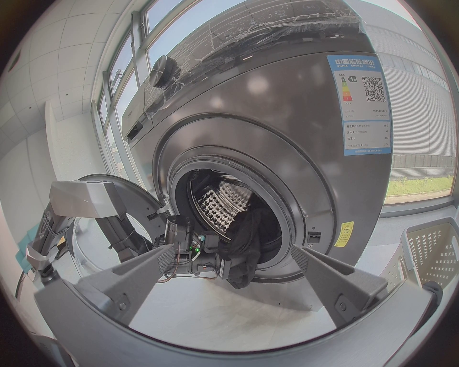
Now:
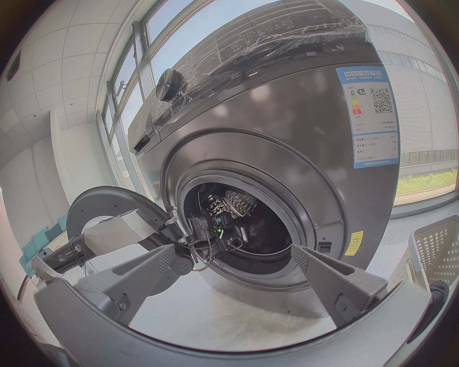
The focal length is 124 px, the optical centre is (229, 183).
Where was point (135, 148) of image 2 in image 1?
[128, 135]
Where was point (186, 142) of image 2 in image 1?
[178, 127]
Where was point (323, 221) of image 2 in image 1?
[313, 210]
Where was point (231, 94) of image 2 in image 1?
[223, 79]
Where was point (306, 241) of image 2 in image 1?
[295, 231]
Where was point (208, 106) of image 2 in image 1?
[201, 91]
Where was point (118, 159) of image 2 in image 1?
[113, 151]
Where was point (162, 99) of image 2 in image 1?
[155, 85]
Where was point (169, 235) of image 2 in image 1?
[160, 223]
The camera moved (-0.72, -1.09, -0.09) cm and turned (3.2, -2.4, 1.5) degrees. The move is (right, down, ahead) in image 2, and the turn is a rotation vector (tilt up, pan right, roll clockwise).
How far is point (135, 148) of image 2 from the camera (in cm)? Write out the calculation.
Same point in image 1: (128, 135)
Lens distortion: too large to triangulate
Depth by eye ~ 30.7 cm
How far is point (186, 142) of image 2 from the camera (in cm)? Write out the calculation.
Same point in image 1: (178, 127)
Lens distortion: too large to triangulate
Depth by eye ~ 21.3 cm
